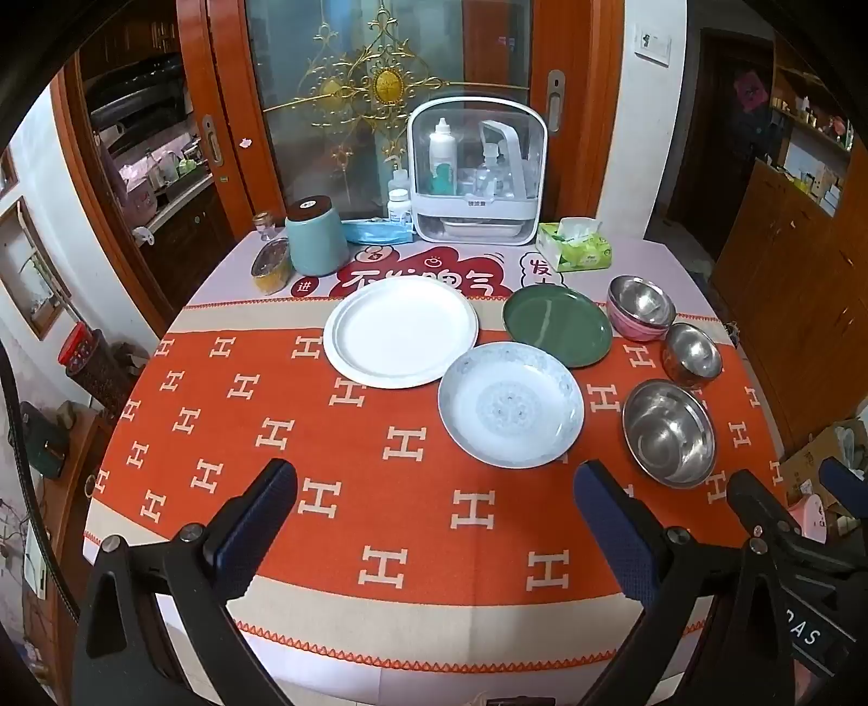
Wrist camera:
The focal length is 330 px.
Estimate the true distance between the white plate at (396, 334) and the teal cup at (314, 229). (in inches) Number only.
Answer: 9.9
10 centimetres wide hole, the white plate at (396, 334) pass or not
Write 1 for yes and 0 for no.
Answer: 0
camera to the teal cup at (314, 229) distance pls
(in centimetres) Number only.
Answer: 53.3
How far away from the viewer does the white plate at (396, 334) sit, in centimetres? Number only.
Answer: 50.0
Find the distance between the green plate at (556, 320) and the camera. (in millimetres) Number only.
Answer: 503
